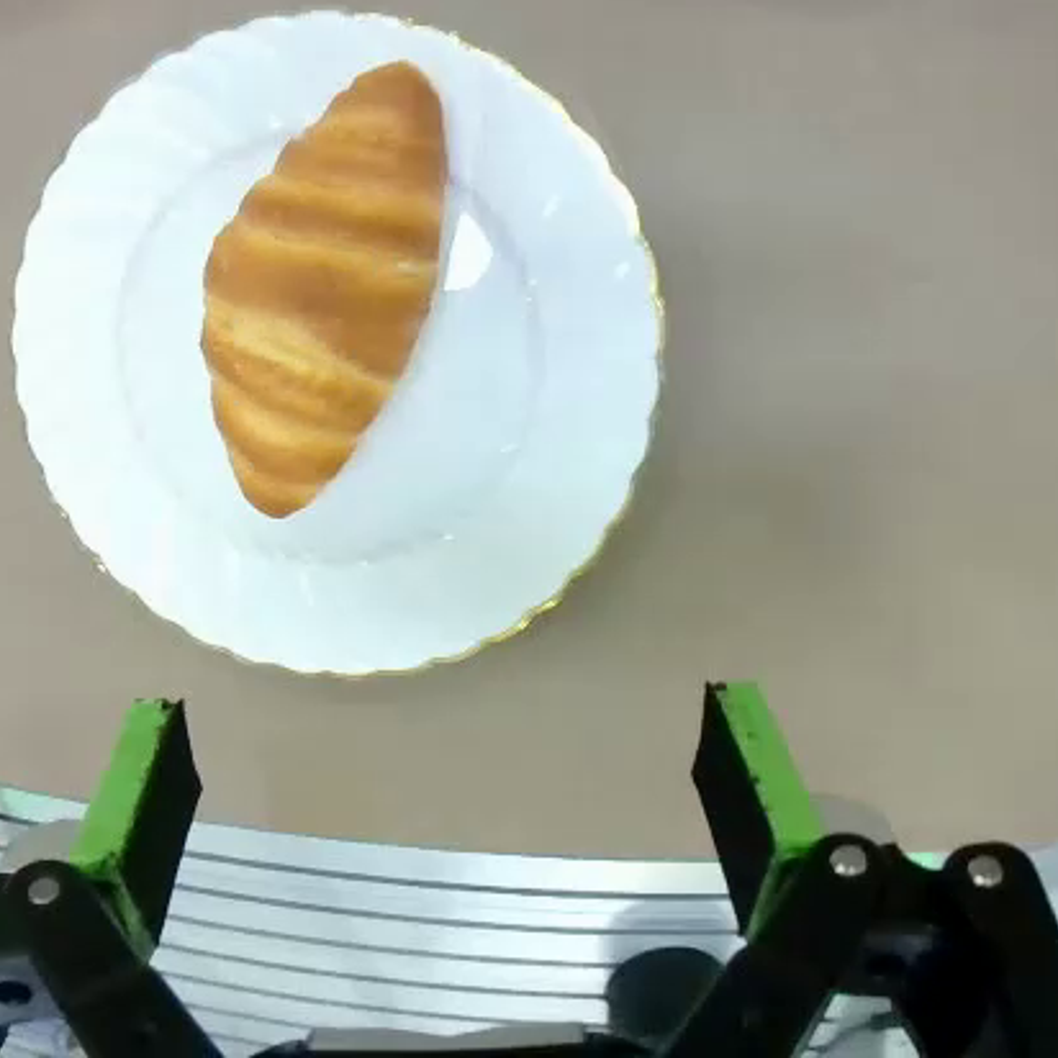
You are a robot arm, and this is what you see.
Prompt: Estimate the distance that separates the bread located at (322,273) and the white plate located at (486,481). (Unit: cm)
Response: 9

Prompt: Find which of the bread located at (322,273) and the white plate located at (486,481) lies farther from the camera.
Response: white plate

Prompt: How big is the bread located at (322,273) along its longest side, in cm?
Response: 13

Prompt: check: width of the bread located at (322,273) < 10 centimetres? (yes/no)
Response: Yes

